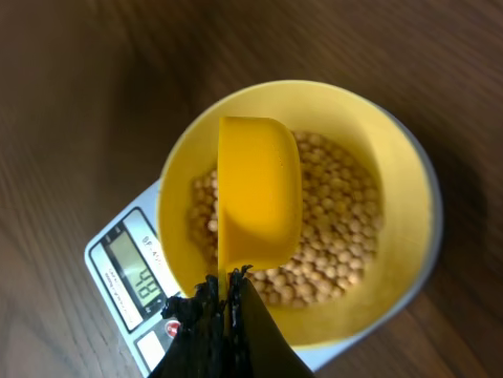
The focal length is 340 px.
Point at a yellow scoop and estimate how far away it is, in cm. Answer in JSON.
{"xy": [259, 163], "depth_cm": 11.7}
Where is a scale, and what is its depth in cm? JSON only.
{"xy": [125, 258], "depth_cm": 24.0}
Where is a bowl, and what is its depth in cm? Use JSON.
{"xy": [318, 108], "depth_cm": 17.0}
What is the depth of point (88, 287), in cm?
26.3
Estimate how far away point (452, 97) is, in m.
0.22
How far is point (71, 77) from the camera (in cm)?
32.4
